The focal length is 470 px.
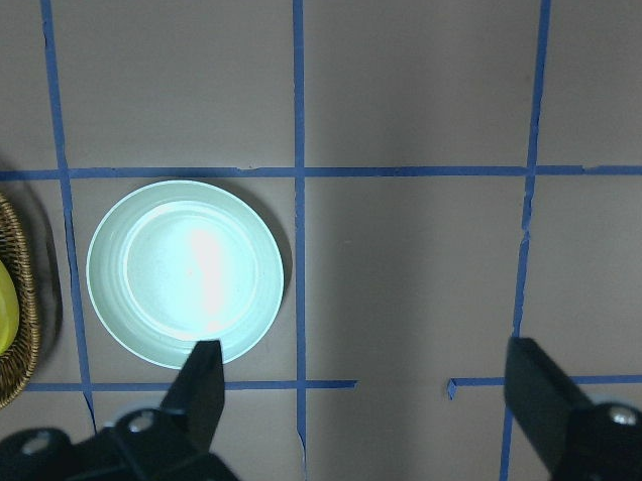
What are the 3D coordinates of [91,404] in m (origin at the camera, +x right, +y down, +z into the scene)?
(-0.259, 0.186, 0.537)

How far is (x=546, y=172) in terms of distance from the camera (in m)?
0.486

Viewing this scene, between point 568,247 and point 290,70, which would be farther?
point 568,247

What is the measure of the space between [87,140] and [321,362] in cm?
33.8

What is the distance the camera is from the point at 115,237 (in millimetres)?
483

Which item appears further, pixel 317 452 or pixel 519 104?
pixel 317 452

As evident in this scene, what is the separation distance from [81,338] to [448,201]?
423 millimetres

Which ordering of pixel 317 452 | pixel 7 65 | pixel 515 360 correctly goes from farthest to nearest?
pixel 317 452 > pixel 7 65 > pixel 515 360

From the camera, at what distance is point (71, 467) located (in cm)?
9.6

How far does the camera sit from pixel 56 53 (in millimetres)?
459

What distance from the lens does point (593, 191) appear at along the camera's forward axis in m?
0.491

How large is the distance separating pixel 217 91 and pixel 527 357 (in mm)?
414

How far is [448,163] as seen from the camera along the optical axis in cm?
48.3

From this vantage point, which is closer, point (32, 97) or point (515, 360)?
point (515, 360)

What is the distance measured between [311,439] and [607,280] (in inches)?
14.82

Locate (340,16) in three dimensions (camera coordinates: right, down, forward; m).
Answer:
(0.019, -0.216, 0.453)

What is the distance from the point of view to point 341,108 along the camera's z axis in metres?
0.471

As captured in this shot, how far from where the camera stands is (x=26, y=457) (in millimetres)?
91

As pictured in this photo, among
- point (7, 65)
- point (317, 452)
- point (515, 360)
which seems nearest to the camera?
point (515, 360)

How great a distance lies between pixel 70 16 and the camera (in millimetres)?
452

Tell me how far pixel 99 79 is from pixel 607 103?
1.665 feet

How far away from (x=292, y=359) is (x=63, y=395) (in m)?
0.261

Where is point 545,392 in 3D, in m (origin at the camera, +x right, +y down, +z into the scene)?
(0.057, 0.039, 0.118)
